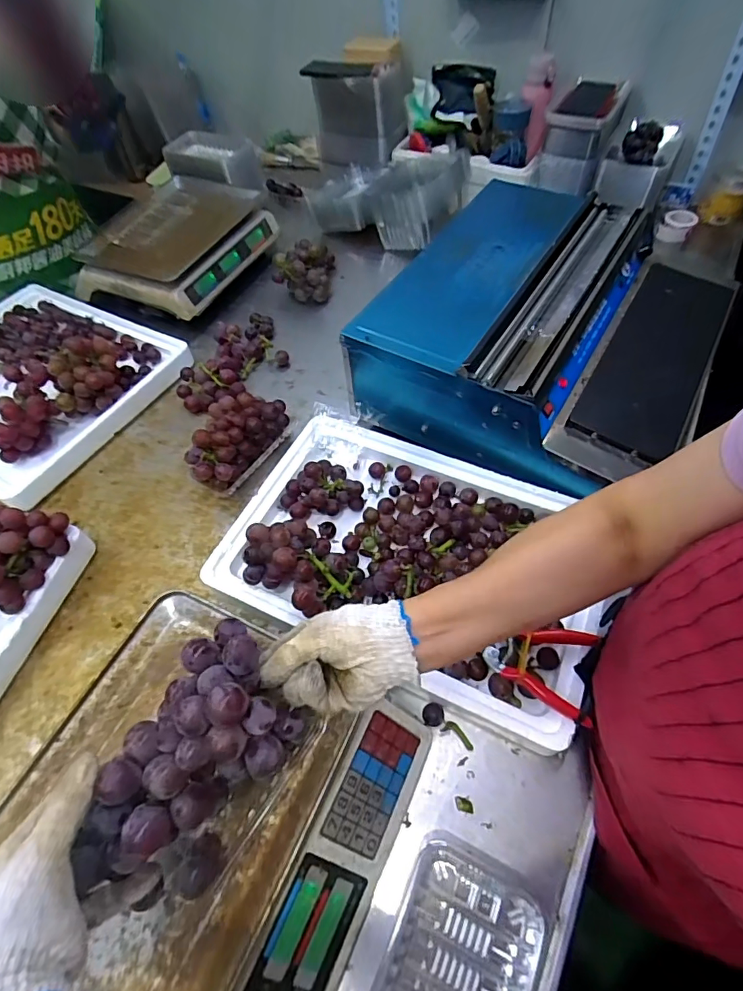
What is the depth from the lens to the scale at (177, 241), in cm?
101.0
